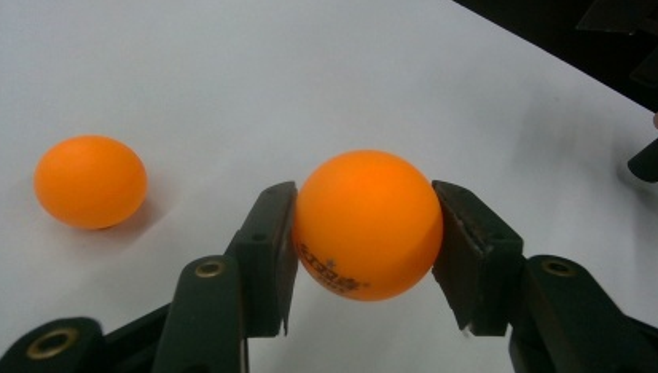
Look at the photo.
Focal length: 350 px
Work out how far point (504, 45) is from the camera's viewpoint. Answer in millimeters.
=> 371 mm
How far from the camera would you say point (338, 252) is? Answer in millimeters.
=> 68 mm
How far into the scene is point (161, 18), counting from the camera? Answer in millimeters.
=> 252 mm
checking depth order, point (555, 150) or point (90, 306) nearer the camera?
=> point (90, 306)
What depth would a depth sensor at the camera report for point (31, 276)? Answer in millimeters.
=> 140 mm
